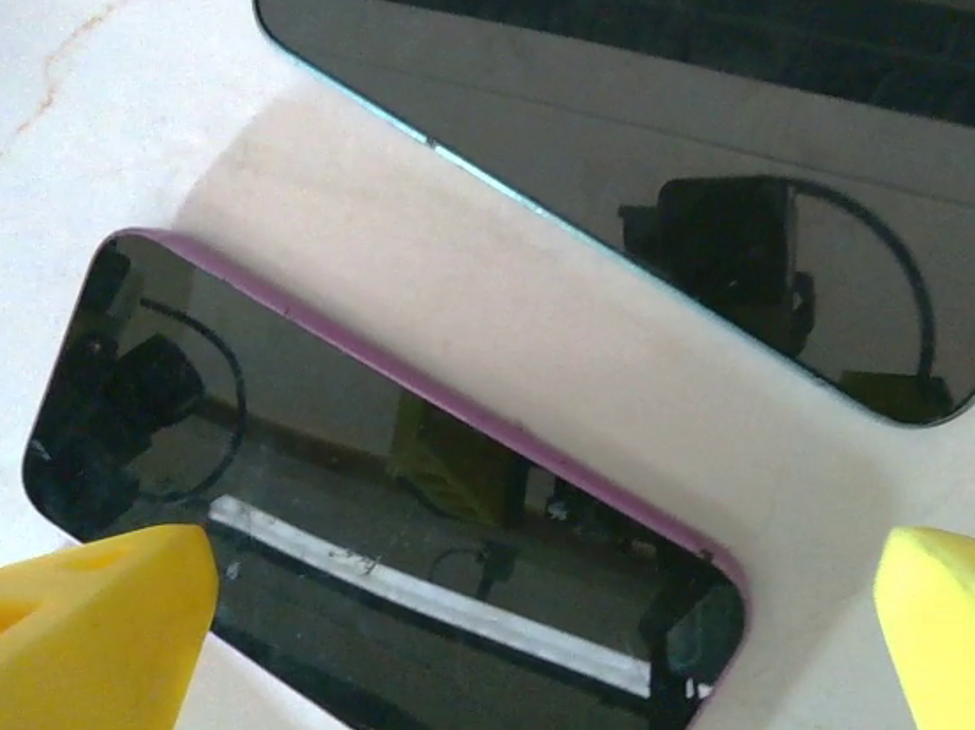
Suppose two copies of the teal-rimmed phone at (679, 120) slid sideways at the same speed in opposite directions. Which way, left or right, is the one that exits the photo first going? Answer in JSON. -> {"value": "right"}
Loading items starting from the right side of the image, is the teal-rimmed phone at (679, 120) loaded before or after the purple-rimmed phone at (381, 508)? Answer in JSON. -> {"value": "before"}
